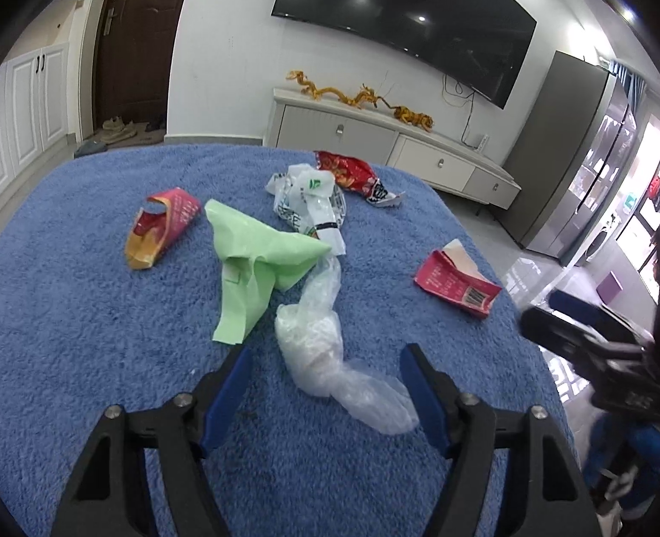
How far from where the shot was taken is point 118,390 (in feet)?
0.29

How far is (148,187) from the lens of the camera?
7.96 inches

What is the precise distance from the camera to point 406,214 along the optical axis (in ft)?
0.93

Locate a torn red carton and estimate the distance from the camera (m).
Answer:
(456,280), 0.197 m

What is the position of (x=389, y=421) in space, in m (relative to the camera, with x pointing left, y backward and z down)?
(-0.029, -0.108, 0.073)

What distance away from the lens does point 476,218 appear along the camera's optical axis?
1661 mm

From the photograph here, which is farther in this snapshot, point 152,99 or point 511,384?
point 152,99

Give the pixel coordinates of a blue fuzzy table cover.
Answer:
(76, 289)

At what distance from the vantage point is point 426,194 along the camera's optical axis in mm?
343

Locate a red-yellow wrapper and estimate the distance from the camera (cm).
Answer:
(161, 225), 15.8 cm

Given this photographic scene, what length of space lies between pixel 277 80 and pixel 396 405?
145.6 centimetres

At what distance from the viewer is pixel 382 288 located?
19.2cm

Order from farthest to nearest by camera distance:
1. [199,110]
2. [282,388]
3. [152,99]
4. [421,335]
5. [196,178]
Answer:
1. [152,99]
2. [199,110]
3. [196,178]
4. [421,335]
5. [282,388]

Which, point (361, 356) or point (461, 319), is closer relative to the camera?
point (361, 356)

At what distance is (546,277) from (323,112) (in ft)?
6.26

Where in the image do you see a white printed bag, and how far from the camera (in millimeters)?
(309, 195), 193 millimeters

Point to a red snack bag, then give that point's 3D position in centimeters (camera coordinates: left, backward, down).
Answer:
(352, 172), at (-2.3, -26.0, -10.0)

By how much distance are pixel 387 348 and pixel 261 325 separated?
0.08 m

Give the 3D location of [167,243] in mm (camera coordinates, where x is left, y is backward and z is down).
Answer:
(112, -154, -18)

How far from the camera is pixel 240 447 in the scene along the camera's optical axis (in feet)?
0.31

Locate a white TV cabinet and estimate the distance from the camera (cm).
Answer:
(394, 140), 119.6 cm

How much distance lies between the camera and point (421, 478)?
10.1 centimetres

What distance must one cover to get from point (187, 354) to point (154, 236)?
86 mm
